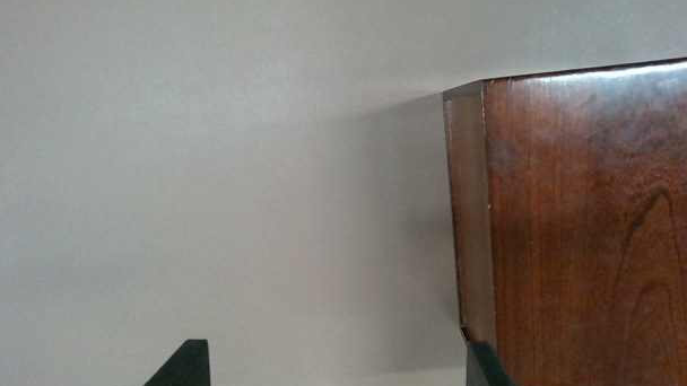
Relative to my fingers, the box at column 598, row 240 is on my right.
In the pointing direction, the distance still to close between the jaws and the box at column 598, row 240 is 24.2 centimetres.
